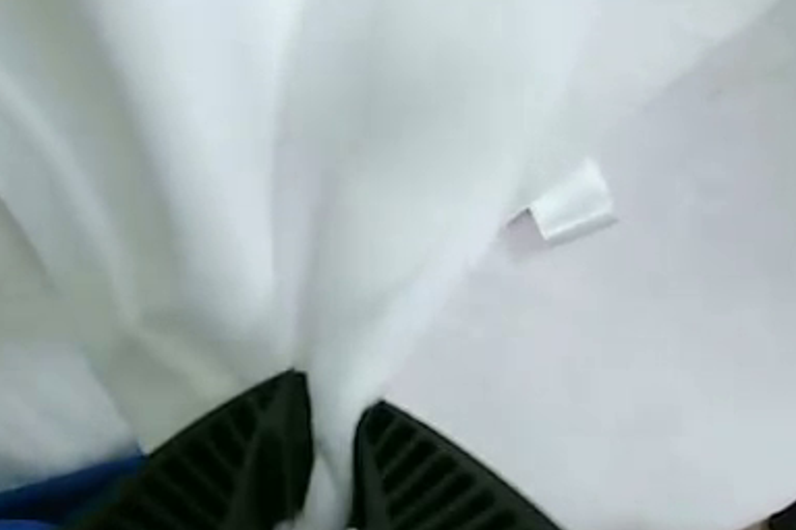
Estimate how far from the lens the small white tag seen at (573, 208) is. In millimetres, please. roughly 166 mm
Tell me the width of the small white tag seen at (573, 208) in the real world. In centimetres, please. roughly 1.4 cm
